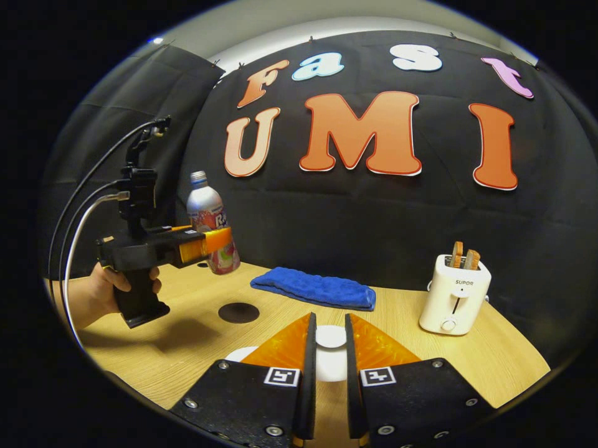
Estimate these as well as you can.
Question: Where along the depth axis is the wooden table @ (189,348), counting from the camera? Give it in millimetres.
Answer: 244 mm

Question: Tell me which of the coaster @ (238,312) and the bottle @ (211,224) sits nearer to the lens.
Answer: The bottle

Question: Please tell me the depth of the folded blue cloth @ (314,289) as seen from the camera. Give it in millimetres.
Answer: 503 mm

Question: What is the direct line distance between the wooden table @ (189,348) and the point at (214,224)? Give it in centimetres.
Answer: 25.6 cm

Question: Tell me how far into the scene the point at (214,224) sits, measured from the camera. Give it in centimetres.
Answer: 27.6 cm

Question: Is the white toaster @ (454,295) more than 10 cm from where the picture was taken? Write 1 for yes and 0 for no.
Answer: 1

